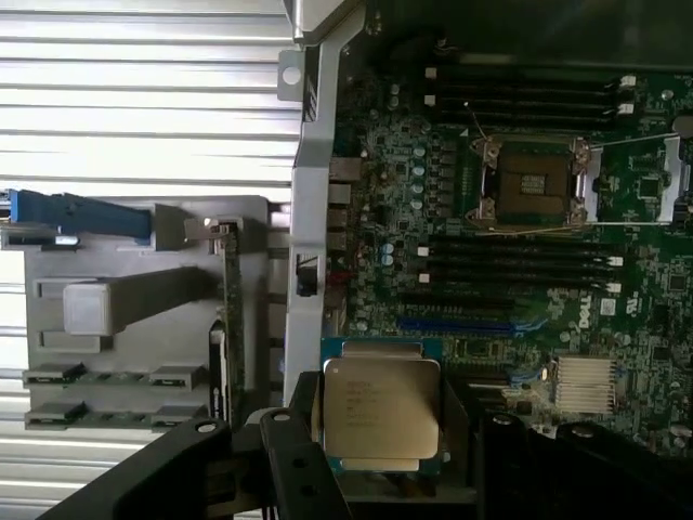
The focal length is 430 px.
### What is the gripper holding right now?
A CPU chip.

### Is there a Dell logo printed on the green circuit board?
Yes, there is.

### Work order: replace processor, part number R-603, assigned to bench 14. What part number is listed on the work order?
R-603

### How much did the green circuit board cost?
Can't tell from the photo.

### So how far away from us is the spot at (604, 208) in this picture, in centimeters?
approximately 34.0 centimeters

